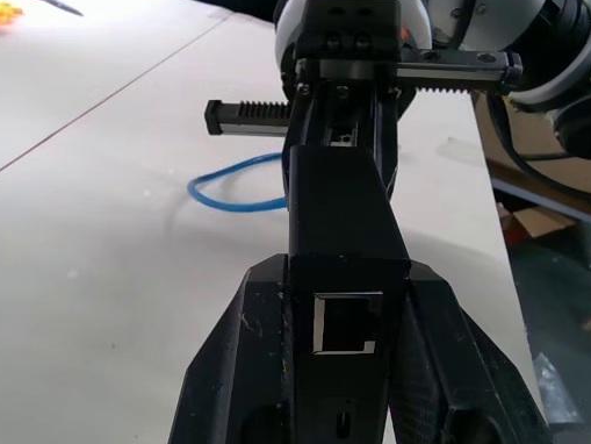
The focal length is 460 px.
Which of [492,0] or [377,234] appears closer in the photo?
[377,234]

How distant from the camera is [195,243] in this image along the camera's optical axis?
310 mm

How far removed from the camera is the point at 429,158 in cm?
43.3

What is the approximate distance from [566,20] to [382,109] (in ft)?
0.532

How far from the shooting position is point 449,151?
0.459 meters

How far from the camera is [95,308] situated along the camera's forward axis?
253 mm

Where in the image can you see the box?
(546, 172)

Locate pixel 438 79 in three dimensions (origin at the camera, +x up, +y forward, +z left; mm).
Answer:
(48, 155, -48)

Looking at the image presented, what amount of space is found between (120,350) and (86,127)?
229 millimetres

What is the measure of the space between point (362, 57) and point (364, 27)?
0.012 meters

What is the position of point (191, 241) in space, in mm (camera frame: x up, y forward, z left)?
(-13, 311, 71)

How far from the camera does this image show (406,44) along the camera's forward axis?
172mm

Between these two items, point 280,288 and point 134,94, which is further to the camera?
point 134,94

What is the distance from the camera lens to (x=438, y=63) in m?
0.152

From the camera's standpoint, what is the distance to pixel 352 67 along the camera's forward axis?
0.493 feet

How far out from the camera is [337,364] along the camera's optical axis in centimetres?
8.2

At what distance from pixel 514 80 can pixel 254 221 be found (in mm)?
217
